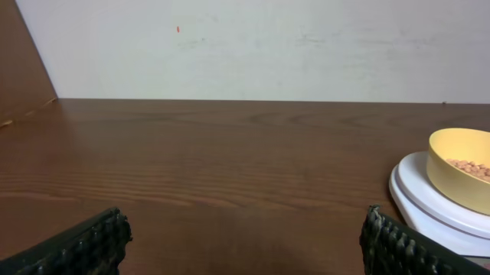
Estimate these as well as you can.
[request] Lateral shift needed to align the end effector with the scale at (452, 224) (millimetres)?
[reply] 213 right
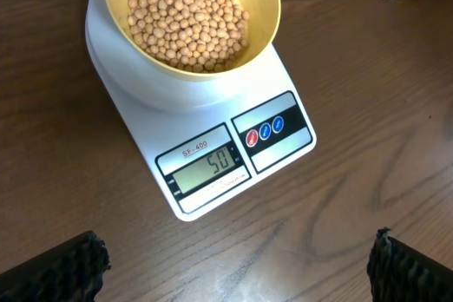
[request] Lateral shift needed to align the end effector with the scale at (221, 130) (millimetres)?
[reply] 16 left
